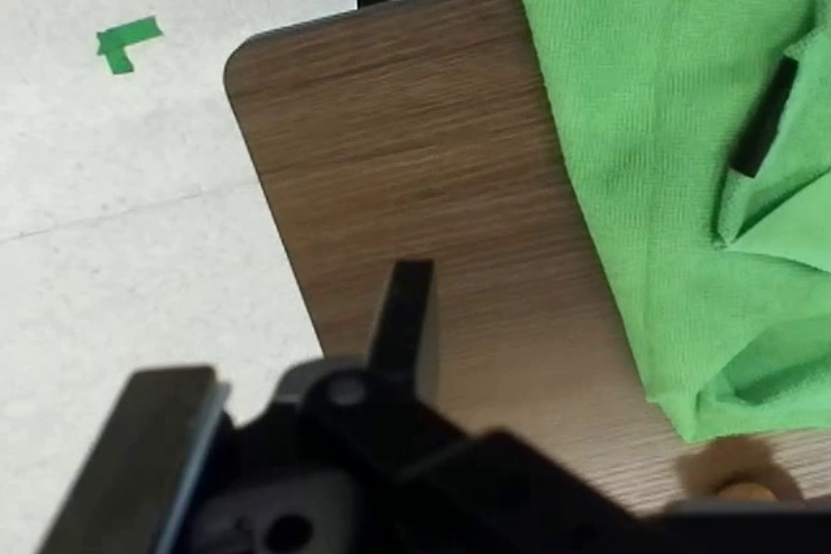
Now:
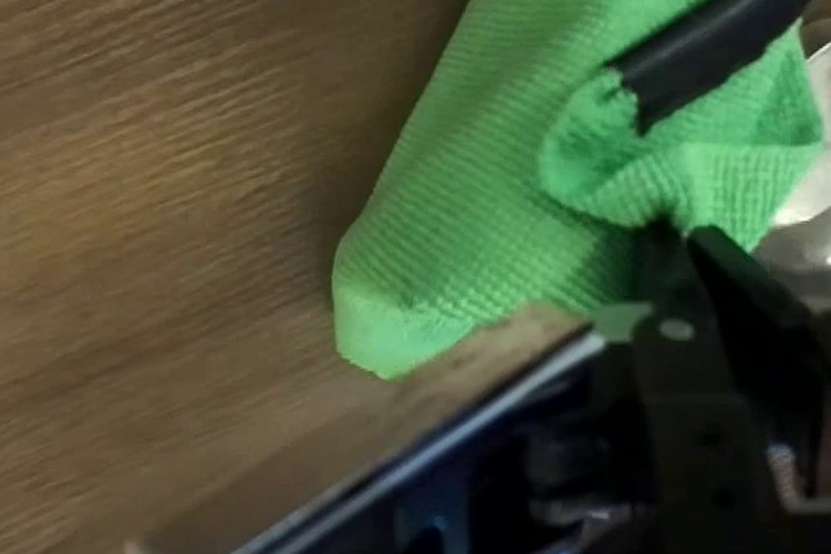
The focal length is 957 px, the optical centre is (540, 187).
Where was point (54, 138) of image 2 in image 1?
[557, 311]
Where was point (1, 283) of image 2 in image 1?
[504, 379]
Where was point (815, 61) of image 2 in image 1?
out of view
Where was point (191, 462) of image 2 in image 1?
hidden
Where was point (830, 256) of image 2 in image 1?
out of view
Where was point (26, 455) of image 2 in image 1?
hidden
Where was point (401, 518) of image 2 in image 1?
on the gripper
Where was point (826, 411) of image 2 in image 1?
on the gripper
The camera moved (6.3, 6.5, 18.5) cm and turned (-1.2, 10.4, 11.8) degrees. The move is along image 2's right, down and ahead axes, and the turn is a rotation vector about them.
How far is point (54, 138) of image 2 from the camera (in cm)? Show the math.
Same point in image 1: (557, 311)
Lens distortion: small
Without the rotation = (557, 311) rotated by (1.2, -10.4, -11.8) degrees = (407, 304)
Parallax in x = 407 - 54 = 353 px
Pixels from centre = 407 - 540 = -133 px
Depth = (focal length × move right - pixels from centre × move ahead) / parallax = (957 × 6.3 - (-133) × 18.5) / 353 = (6029.1 - (-2460.5)) / 353 = 8489.6 / 353 = 24.0 cm
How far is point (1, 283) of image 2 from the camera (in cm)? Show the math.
Same point in image 1: (504, 379)
Lens distortion: small
Without the rotation = (504, 379) rotated by (1.2, -10.4, -11.8) degrees = (368, 383)
Parallax in x = 368 - 1 = 367 px
Pixels from centre = 368 - 540 = -172 px
Depth = (focal length × move right - pixels from centre × move ahead) / parallax = (957 × 6.3 - (-172) × 18.5) / 367 = (6029.1 - (-3182)) / 367 = 9211.1 / 367 = 25.1 cm
